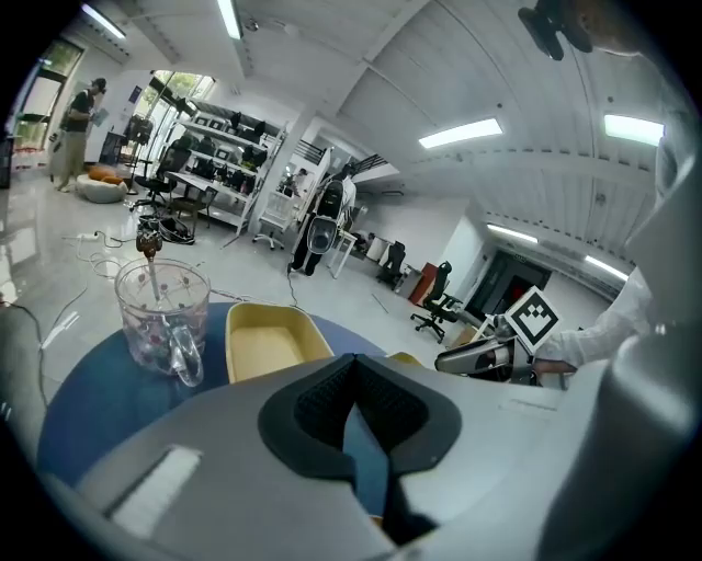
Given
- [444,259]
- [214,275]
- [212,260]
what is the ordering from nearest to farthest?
[214,275], [212,260], [444,259]

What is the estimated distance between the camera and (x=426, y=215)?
409.0 cm

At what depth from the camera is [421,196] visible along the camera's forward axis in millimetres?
4327

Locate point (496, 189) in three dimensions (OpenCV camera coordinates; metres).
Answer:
(2.664, -1.646, 2.299)

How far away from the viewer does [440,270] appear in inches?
93.57

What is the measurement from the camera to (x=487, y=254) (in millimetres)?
4277

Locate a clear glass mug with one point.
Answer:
(165, 318)

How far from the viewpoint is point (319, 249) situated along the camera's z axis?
6.197 ft

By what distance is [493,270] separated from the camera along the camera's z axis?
14.908 ft

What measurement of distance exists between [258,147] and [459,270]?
16.201 feet

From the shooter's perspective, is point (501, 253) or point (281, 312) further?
point (501, 253)

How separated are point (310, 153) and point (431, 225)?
6885 millimetres

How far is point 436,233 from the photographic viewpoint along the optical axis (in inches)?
148.17

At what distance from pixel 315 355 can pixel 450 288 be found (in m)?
4.677

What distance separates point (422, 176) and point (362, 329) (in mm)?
3723

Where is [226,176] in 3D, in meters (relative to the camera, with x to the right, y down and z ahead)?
(-1.811, -1.441, 1.823)

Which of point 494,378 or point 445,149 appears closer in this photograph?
point 494,378

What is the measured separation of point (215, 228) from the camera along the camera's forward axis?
2.050 metres
